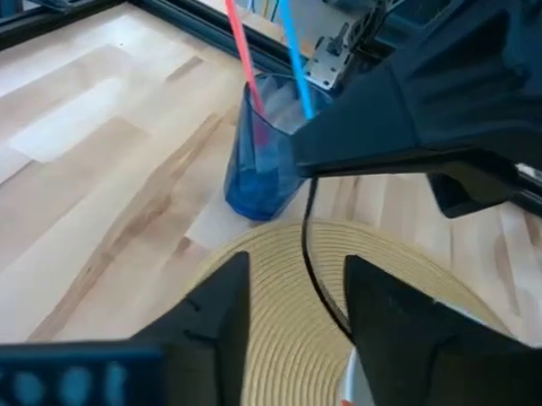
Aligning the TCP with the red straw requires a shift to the left.
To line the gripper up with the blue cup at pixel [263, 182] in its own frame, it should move 0.6 inches left and 1.2 inches down.
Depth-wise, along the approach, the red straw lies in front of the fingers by 7.3 inches.
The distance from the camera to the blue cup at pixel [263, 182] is 12.2 inches.
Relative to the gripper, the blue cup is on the left.
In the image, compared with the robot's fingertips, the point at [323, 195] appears higher.
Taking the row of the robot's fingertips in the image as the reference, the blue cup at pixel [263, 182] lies above it.
